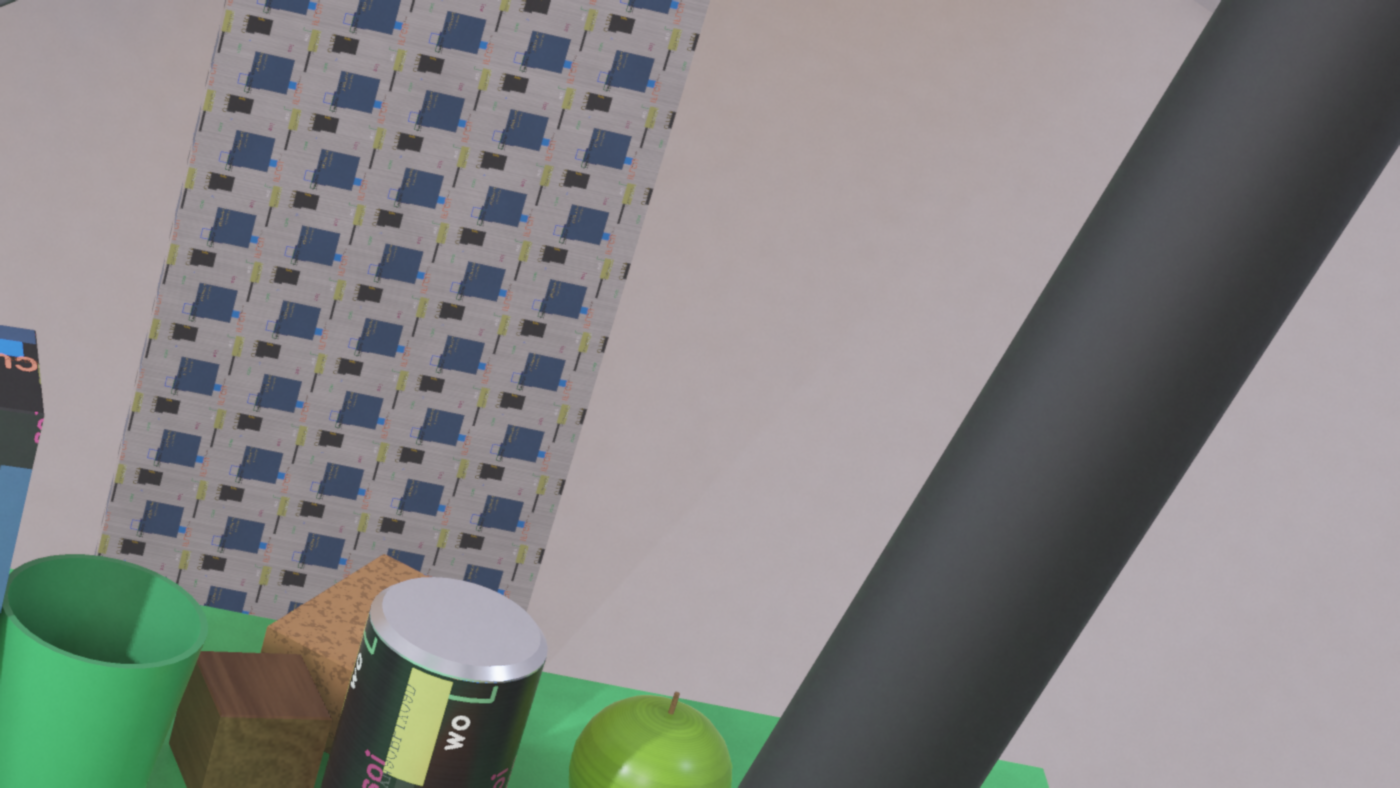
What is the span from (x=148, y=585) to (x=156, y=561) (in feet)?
5.374

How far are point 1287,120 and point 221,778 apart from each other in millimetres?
639

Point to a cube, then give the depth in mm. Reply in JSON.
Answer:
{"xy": [250, 722], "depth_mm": 1440}

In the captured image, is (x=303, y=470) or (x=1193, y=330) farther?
(x=303, y=470)

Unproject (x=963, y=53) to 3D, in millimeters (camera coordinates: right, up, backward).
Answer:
(381, 493, -5107)

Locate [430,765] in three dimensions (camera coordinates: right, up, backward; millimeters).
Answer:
(-108, -149, -1415)

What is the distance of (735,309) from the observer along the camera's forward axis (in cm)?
407.7

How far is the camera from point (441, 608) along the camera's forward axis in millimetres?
1433

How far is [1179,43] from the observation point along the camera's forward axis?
17.829 ft

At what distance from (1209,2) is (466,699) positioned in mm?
4385

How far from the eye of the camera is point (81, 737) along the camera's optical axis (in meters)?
1.356

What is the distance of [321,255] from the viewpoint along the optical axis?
114.47 inches

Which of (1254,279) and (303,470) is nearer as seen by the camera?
(1254,279)

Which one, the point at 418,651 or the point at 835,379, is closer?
the point at 418,651

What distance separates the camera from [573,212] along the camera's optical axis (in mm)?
2910

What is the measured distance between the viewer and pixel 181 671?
53.61 inches

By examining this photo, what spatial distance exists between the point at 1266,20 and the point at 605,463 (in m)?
2.685

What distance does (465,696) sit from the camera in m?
1.402
